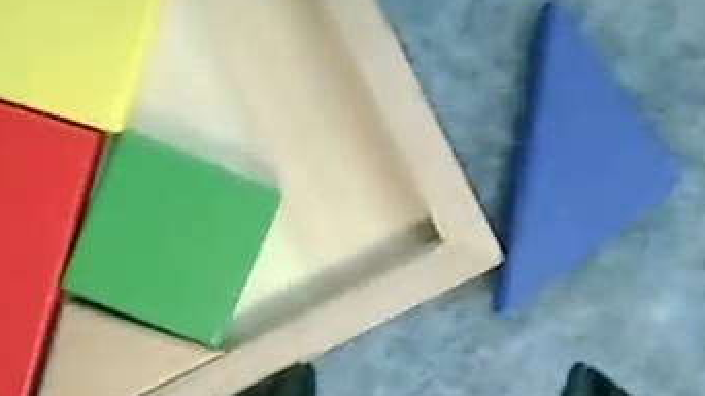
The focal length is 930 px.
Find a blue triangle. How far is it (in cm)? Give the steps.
Location: (592, 168)
Edge pixels: (517, 155), (675, 180)
Apparent size = √((675 − 517)² + (180 − 155)²) = 160 px
Actual size ≈ 3.4 cm
Depth = focal length × actual size ÷ apparent size = 930 × 3.4 ÷ 160 = 19.8 cm
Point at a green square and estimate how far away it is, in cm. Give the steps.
Location: (176, 225)
Edge pixels: (89, 208), (248, 271)
Apparent size = √((248 − 89)² + (271 − 208)²) = 171 px
Actual size ≈ 3.5 cm
Depth = focal length × actual size ÷ apparent size = 930 × 3.5 ÷ 171 = 19.0 cm
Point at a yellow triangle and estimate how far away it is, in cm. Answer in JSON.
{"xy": [23, 5], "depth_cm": 18.2}
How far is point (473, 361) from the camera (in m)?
0.21
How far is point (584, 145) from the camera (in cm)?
19.3
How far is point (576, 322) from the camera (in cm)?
20.9
